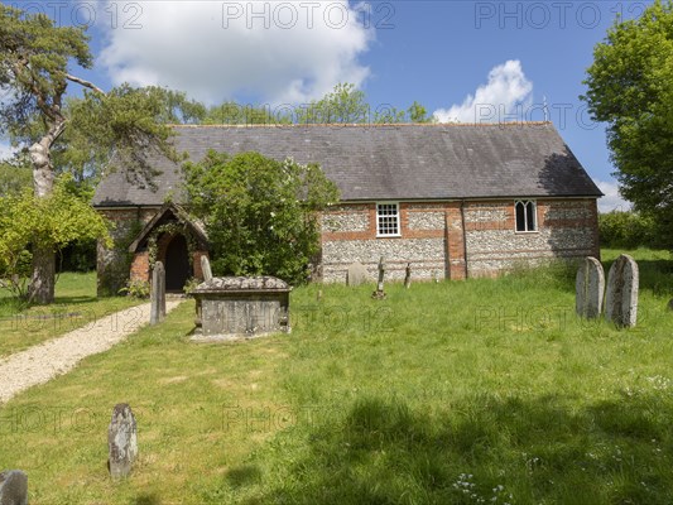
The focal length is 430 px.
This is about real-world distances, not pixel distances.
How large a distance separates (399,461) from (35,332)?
11.3m

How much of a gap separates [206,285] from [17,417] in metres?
4.85

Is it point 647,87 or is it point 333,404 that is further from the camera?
point 647,87

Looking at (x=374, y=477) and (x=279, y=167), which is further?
(x=279, y=167)

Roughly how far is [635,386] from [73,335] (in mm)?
12136

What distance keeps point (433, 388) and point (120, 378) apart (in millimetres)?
5308

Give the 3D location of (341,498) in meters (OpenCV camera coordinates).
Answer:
(0.04, 2.06, 3.61)

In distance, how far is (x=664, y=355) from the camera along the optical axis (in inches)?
272

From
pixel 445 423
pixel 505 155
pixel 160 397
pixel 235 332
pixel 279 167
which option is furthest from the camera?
pixel 505 155

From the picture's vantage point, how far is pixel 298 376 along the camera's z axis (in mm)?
6804

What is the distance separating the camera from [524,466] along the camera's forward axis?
3.92m

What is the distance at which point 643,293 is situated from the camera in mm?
12557

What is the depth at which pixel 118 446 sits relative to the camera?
422 centimetres

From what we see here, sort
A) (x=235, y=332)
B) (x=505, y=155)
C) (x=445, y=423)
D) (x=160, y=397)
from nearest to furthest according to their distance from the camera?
(x=445, y=423)
(x=160, y=397)
(x=235, y=332)
(x=505, y=155)

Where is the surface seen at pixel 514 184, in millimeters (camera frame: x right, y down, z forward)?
(9465, -3593, 22637)

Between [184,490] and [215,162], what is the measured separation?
1612cm

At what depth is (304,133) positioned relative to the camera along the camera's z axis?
2500 cm

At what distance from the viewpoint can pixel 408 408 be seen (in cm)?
519

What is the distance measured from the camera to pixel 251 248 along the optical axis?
1838cm

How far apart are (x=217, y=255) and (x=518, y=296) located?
12.1 meters

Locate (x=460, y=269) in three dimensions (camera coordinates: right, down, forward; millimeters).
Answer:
(6302, 864, 21740)

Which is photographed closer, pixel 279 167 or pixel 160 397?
pixel 160 397

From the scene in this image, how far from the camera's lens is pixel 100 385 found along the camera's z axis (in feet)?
23.5
